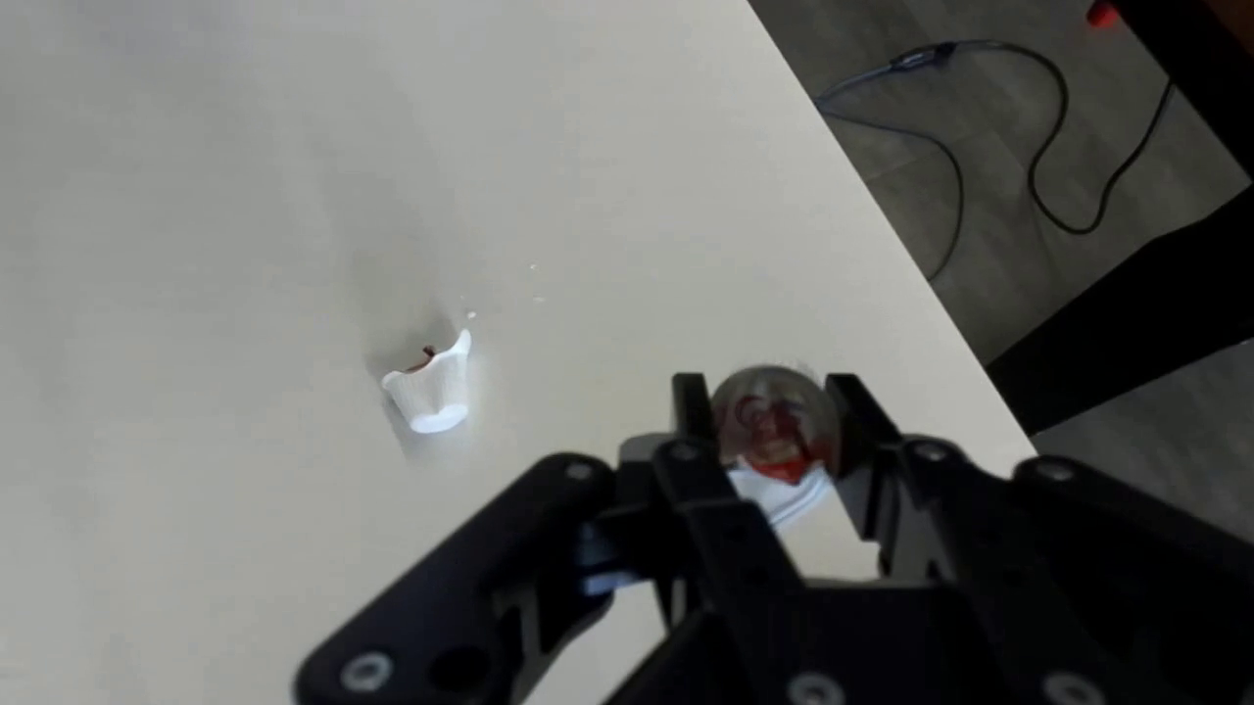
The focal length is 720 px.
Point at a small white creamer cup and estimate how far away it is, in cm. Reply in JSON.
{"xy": [428, 390], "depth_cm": 33.1}
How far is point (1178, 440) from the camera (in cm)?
116.1
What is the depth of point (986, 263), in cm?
127.8
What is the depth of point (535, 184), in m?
0.381
